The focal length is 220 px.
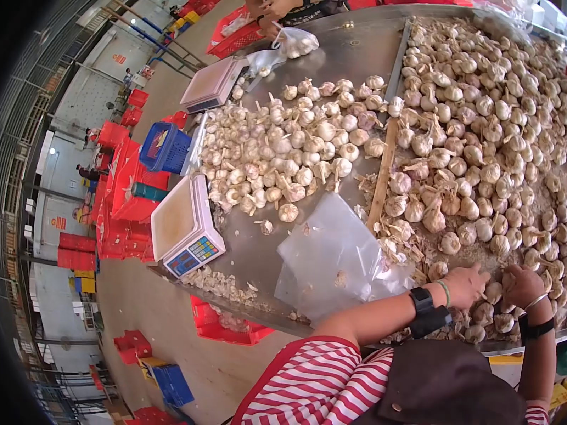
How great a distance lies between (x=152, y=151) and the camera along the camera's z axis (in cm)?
98.6

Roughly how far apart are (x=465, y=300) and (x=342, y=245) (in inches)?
11.93

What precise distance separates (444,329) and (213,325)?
1614 mm

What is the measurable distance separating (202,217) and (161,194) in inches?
14.88

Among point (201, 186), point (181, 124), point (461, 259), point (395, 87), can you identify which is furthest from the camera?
point (181, 124)

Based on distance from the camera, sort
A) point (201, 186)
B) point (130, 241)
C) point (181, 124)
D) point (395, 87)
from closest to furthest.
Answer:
1. point (395, 87)
2. point (201, 186)
3. point (181, 124)
4. point (130, 241)

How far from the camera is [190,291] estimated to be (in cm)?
75.7

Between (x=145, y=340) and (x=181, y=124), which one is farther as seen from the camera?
(x=145, y=340)

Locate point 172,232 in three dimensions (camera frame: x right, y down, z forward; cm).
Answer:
(-41.9, 7.1, 73.4)

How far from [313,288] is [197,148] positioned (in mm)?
709

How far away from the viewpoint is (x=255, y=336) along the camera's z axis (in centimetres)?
119.4

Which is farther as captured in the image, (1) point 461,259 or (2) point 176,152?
(2) point 176,152

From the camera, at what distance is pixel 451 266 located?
1.233 feet

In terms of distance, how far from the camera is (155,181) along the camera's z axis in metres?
1.276

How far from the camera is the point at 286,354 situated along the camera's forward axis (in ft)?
0.776

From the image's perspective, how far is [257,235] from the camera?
26.60 inches

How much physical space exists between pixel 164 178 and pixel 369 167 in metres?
1.374

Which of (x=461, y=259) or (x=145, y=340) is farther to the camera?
(x=145, y=340)

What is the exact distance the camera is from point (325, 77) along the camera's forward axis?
78.8 centimetres

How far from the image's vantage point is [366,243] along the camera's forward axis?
452 mm

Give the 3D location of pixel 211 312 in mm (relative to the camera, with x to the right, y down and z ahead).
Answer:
(-613, 809, 1580)

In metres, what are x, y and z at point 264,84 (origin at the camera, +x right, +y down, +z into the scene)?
(-0.107, -0.591, 0.880)

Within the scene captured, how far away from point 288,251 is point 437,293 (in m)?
0.395
